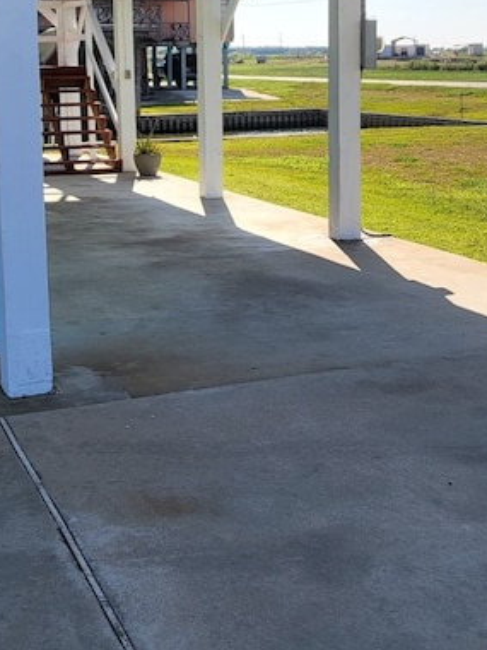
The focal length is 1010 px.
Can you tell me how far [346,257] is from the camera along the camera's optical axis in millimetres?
8548

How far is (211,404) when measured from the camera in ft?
16.4

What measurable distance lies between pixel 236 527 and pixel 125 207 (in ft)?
27.2

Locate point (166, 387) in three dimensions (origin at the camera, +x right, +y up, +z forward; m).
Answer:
(-0.39, -0.31, 5.29)

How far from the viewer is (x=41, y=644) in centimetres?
300

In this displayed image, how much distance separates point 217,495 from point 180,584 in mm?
677

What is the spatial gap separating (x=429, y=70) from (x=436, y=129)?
171ft

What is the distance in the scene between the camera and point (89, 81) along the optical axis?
14912 mm

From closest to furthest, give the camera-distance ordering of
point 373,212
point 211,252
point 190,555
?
point 190,555 < point 211,252 < point 373,212

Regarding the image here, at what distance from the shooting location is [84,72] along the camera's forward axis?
14.8 m

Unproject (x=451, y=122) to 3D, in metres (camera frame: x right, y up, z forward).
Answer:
(5.69, 5.51, 26.94)

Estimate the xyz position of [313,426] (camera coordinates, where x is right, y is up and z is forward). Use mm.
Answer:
(322, -452, 4701)

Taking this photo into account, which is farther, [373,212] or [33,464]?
[373,212]

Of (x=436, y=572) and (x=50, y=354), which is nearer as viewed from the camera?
(x=436, y=572)

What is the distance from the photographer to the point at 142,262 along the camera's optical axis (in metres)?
8.50

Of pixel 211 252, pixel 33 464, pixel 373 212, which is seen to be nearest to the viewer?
pixel 33 464

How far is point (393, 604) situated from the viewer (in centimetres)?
319

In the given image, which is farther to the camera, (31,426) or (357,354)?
(357,354)

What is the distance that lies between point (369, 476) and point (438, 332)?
221 cm

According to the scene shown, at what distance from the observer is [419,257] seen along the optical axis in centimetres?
848

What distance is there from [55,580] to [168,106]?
30083 millimetres

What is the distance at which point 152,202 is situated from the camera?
12.0 metres

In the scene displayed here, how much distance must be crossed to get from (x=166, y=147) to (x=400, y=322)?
14.9 m
